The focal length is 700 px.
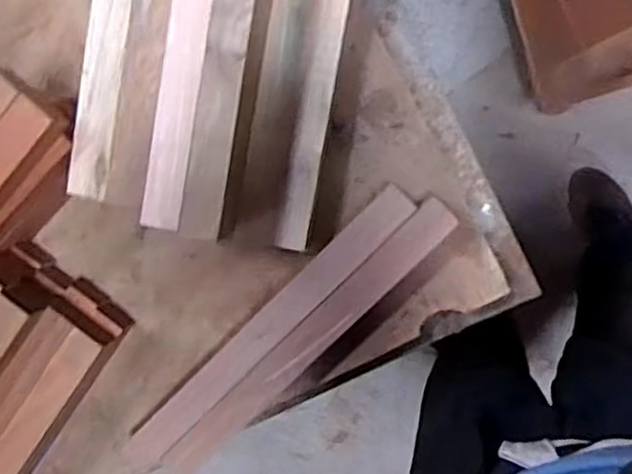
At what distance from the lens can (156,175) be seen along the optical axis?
1.690 feet

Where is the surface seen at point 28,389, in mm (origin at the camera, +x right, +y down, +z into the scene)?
(-237, 125, 584)

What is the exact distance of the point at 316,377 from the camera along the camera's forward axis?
0.598 meters

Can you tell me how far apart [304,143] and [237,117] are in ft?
0.218

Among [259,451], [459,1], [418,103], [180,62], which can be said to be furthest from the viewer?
[259,451]

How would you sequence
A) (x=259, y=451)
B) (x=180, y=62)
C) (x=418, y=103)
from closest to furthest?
(x=180, y=62), (x=418, y=103), (x=259, y=451)

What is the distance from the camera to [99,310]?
1.968 feet

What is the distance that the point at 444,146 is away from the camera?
584mm

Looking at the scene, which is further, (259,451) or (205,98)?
(259,451)

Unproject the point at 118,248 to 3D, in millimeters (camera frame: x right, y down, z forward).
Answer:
(-173, 10, 619)

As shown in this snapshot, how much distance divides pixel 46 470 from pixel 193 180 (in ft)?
1.066

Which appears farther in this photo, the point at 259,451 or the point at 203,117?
the point at 259,451

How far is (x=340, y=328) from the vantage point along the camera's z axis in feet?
1.887

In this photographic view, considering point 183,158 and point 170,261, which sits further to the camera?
point 170,261

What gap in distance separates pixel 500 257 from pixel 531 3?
63.8 cm

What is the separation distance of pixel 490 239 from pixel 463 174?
0.194 ft

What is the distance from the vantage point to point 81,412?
25.04 inches

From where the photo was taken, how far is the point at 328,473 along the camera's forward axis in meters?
1.391

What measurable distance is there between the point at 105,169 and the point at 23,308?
135 mm

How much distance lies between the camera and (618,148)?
4.105 ft

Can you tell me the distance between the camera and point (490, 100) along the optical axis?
1.252 meters

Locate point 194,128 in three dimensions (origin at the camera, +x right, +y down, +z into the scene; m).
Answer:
(-0.088, -0.079, 0.508)

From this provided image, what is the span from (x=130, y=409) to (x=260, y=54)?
0.331 meters
